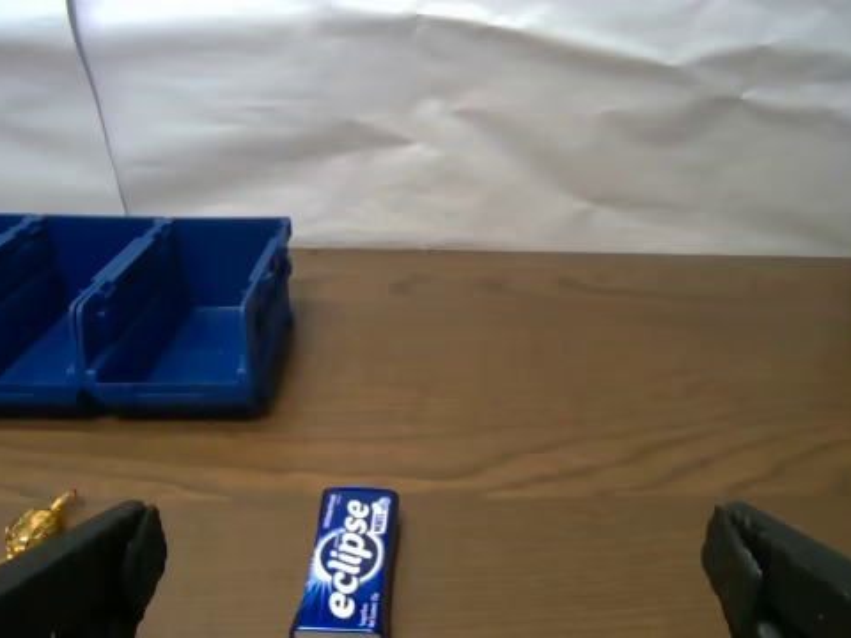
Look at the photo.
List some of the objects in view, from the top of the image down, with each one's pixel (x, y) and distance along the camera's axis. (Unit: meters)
- blue plastic bin: [192, 314], 0.482 m
- blue eclipse gum pack: [350, 580], 0.253 m

